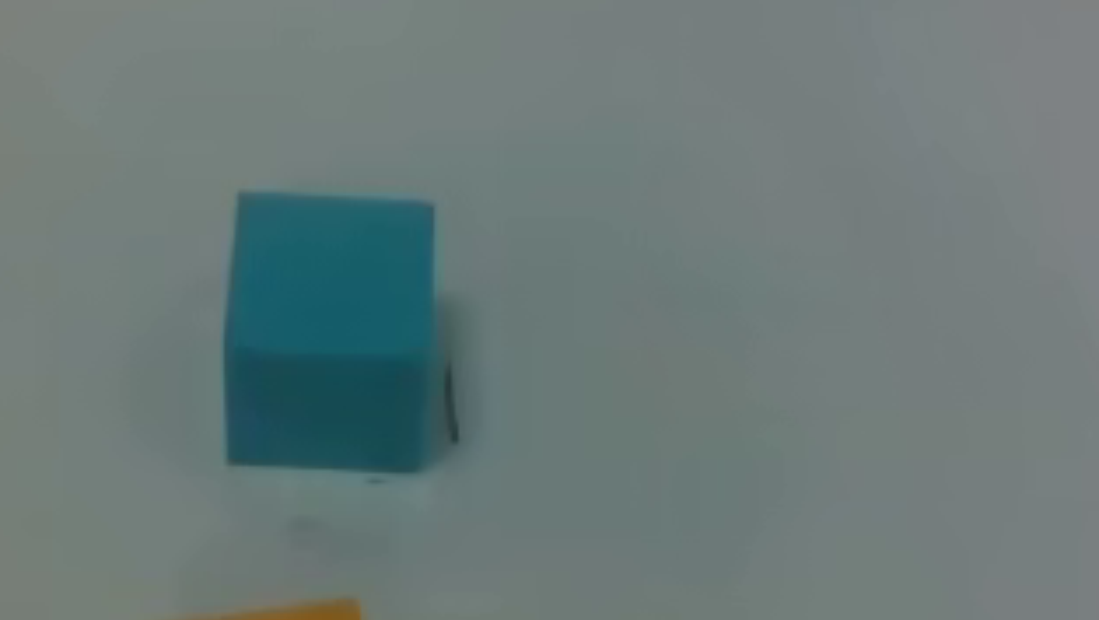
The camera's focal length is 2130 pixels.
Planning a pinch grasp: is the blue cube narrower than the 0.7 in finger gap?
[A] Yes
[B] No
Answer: B
